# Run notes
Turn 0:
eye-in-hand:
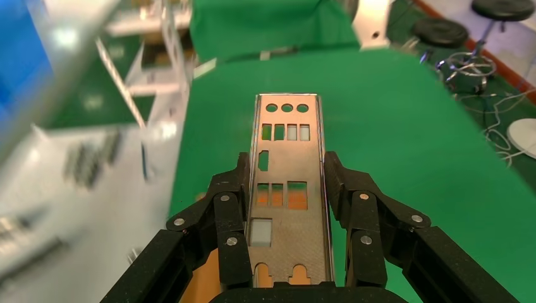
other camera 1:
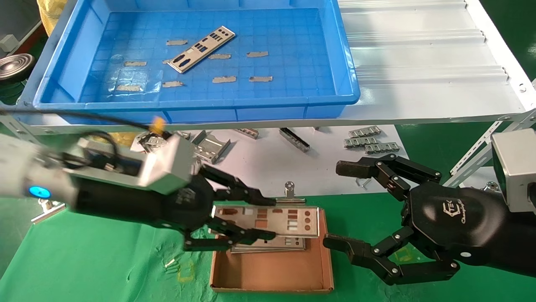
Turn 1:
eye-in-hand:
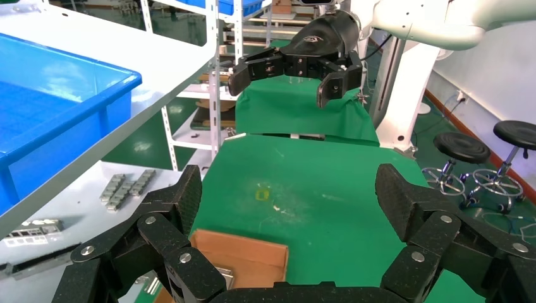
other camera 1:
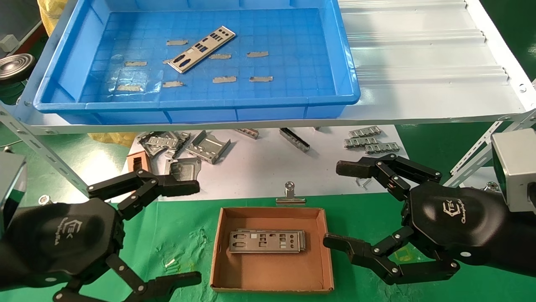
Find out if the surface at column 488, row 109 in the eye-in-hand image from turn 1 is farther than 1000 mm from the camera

yes

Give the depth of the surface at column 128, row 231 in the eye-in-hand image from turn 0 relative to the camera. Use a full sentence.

The camera sees the surface at column 128, row 231 in the eye-in-hand image from turn 0 at a depth of 523 mm.

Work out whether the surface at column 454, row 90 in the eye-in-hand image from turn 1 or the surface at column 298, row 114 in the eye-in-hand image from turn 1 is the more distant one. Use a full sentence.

Given the surface at column 454, row 90 in the eye-in-hand image from turn 1 and the surface at column 298, row 114 in the eye-in-hand image from turn 1, the farther one from the lens is the surface at column 454, row 90 in the eye-in-hand image from turn 1.

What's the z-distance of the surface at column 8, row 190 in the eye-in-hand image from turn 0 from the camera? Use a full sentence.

The range from the camera to the surface at column 8, row 190 in the eye-in-hand image from turn 0 is 593 mm.

